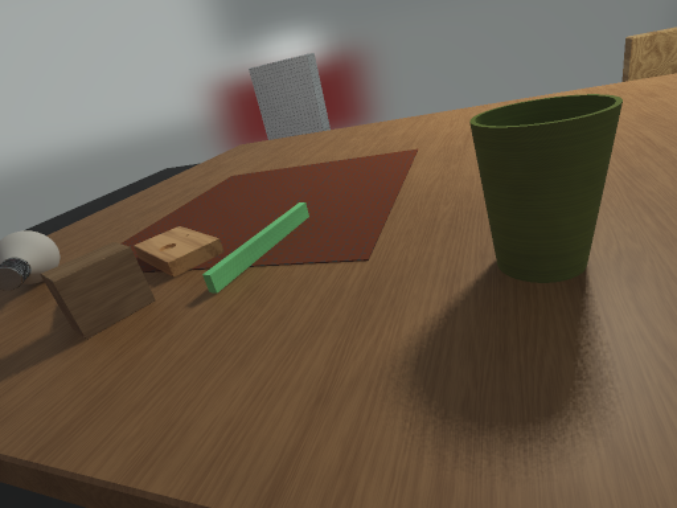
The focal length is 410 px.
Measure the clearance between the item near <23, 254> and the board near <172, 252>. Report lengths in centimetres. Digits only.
8.8
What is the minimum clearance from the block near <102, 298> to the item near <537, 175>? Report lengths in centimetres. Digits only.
27.1
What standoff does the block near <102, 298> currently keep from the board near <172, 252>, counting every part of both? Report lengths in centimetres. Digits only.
3.1
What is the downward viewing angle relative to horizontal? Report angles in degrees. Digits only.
25
